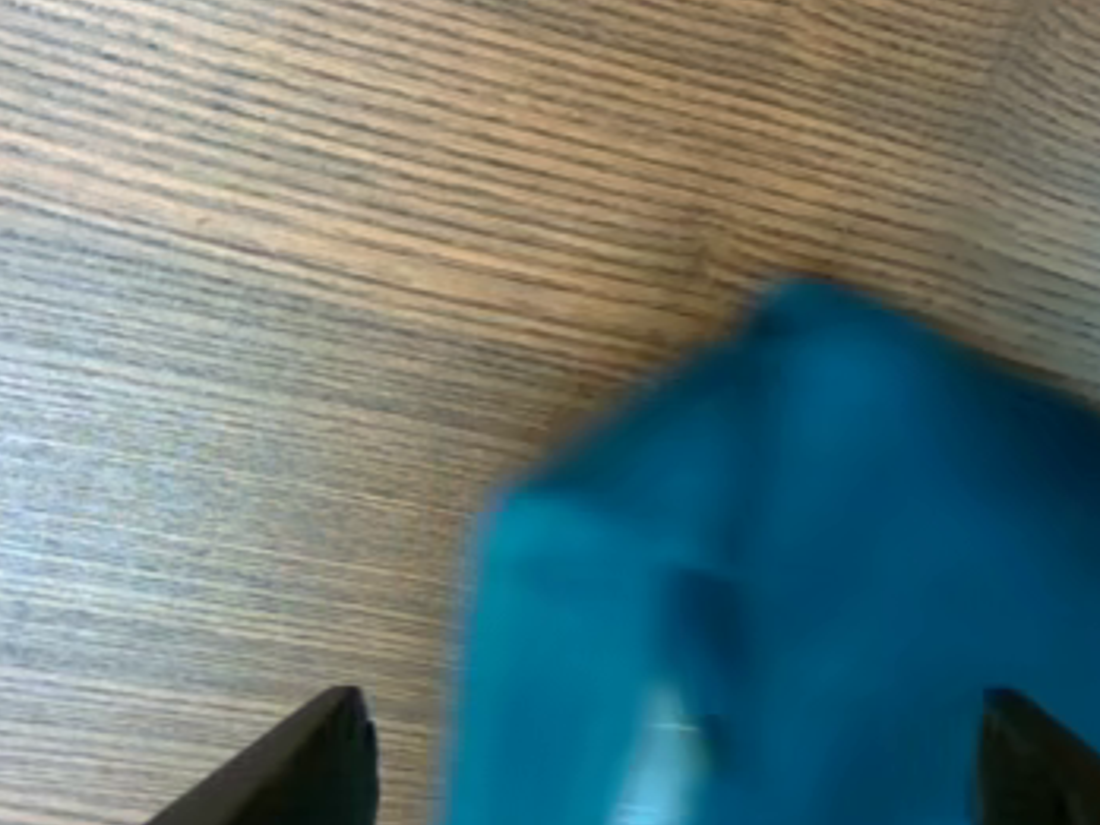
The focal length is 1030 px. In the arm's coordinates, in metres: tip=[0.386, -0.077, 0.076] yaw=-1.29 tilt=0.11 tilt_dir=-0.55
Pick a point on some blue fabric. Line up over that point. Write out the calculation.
Blue fabric: at (851, 535)
Going straight down, the gripper lands at: (634, 381)
Offset right in the image ≈ 0.040 m
Offset up in the image ≈ -0.031 m
Image right, in the arm's axes = (cos(yaw), sin(yaw)) = (cos(-1.29), sin(-1.29)) = (0.277, -0.961)
Image up, in the arm's axes = (-sin(yaw), cos(yaw)) = (0.961, 0.277)
Move = offset right · image right + offset up · image up = 0.040 · (0.277, -0.961) + (-0.031) · (0.961, 0.277) = (-0.019, -0.047) m
New position = tip + move = (0.386, -0.077) + (-0.019, -0.047) = (0.367, -0.124) m
Length of the move = √((-0.019)² + (-0.047)²) = 0.051 m
Already lined up (within 0.02 m)? 0.051 ≥ 0.02, so no
